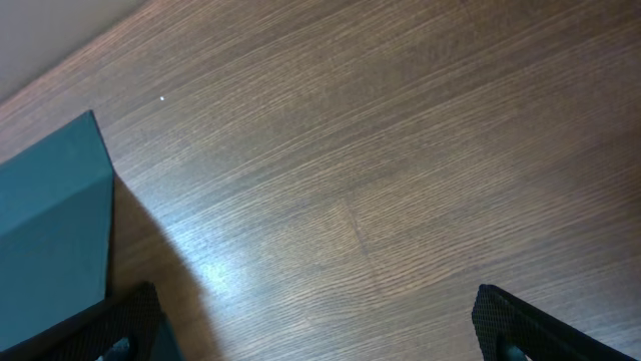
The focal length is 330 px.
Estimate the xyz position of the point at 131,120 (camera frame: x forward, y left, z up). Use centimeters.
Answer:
(35.5, 20.4, 6.4)

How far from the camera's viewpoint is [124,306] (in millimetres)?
78

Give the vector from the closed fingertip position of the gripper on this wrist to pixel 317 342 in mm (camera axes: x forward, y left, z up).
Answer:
(210, -1, -119)

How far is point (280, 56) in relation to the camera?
0.321m

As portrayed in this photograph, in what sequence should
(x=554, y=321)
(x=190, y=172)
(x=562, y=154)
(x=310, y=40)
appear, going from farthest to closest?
(x=190, y=172), (x=310, y=40), (x=562, y=154), (x=554, y=321)

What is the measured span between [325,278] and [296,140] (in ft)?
0.437

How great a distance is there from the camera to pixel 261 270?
31.8cm

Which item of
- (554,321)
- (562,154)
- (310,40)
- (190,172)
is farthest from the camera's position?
(190,172)

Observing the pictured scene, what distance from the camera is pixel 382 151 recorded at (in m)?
0.298

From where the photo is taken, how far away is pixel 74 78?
1.222 ft

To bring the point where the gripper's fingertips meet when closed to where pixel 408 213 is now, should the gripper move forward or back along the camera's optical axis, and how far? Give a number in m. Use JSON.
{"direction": "forward", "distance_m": 0.197}

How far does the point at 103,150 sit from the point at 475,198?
0.387m

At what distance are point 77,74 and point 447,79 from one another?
15.86 inches

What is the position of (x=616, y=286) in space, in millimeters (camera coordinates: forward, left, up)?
(256, -238, -85)

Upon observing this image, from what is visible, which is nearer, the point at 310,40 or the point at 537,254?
the point at 537,254

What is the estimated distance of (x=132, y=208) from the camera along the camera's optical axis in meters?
0.351

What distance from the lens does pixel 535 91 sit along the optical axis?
0.896ft

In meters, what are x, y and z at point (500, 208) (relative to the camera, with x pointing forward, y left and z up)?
(0.276, -0.156, -0.025)

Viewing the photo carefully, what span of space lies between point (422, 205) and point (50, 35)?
42.2 cm

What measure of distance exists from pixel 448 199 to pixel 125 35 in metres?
0.382

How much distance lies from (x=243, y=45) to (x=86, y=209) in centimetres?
24.6

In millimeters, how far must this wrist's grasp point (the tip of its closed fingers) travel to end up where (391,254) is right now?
212

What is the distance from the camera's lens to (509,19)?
279 mm

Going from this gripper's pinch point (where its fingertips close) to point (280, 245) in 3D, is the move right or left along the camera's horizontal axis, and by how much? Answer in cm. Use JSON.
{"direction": "left", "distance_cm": 3.5}

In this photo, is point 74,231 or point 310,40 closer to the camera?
point 310,40

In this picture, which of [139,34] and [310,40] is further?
[139,34]

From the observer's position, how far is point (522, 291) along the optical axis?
270 mm
